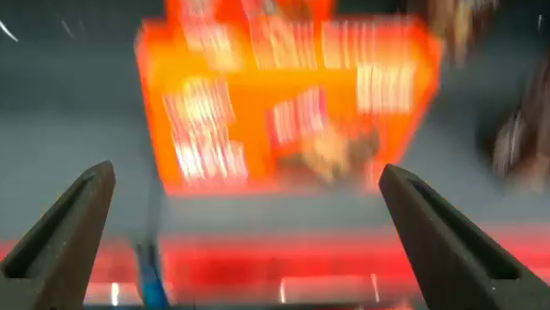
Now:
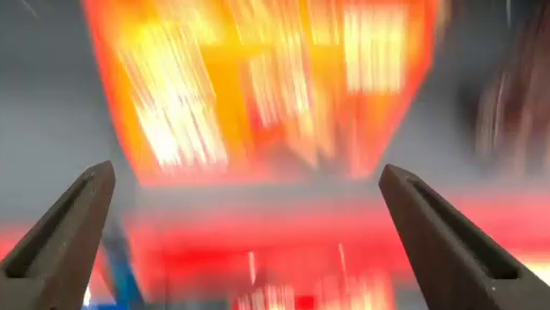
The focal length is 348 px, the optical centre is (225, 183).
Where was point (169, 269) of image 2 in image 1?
[192, 274]
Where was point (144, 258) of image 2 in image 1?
[170, 263]
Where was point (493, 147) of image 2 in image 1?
[510, 169]
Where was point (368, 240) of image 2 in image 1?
[380, 255]
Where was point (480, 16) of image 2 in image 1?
[507, 40]
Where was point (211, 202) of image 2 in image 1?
[231, 214]
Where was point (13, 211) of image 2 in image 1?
hidden
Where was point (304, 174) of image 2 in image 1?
[319, 191]
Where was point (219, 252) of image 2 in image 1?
[238, 260]
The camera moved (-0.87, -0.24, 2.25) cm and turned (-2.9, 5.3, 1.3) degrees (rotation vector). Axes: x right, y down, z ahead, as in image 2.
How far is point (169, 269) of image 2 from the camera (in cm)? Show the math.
Match in image 1: (192, 274)
Lens distortion: small
Corrected for the turn = (192, 274) rotated by (2.9, -5.3, -1.3) degrees = (162, 258)
Parallax in y = 258 - 269 = -11 px
Pixels from centre = 258 - 183 = 75 px
Depth = (focal length * move down - pixels from centre * move ahead) / parallax = (348 * (-0.24) - 75 * 2.25) / (-11) = (-83.52 - 168.75) / (-11) = -252.27 / (-11) = 22.9 cm
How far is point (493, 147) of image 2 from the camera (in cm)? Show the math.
Match in image 1: (510, 169)
Lens distortion: small
Corrected for the turn = (510, 169) rotated by (2.9, -5.3, -1.3) degrees = (460, 147)
Parallax in x = 460 - 493 = -33 px
Pixels from centre = 460 - 225 = 235 px
Depth = (focal length * move right - pixels from centre * move ahead) / parallax = (348 * (-0.87) - 235 * 2.25) / (-33) = (-302.76 - 528.75) / (-33) = -831.51 / (-33) = 25.2 cm
